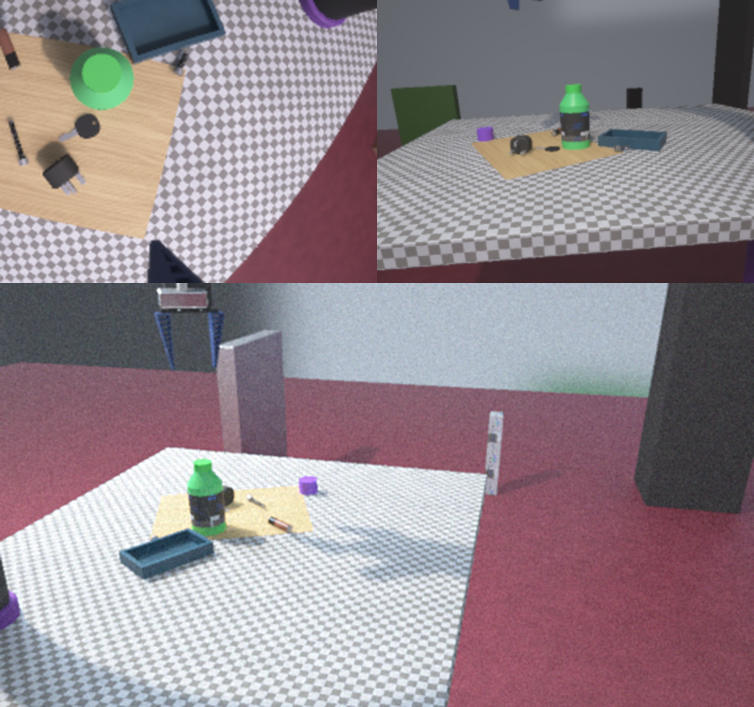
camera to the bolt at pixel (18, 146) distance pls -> 30.4 centimetres from the camera.
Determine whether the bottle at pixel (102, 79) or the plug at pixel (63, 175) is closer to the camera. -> Closer: the bottle
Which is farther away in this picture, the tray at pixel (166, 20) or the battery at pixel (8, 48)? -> It's the tray.
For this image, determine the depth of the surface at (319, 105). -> That's 42.0 centimetres.
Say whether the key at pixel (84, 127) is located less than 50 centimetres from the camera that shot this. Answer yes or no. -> yes
